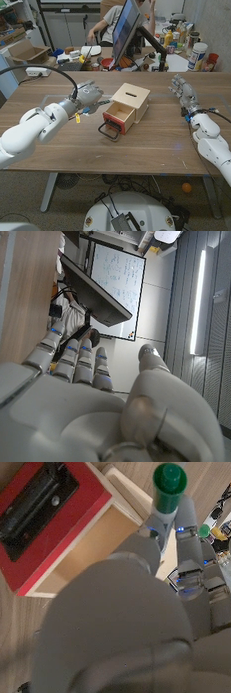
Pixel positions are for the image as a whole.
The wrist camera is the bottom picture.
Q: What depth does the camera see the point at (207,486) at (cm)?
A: 47.7cm
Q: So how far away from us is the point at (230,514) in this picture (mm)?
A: 1251mm
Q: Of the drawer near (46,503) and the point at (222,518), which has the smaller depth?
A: The drawer near (46,503)
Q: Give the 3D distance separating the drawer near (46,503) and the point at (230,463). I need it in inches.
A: 17.7in
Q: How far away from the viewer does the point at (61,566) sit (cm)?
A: 29.3cm
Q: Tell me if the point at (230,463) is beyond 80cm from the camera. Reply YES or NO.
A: NO
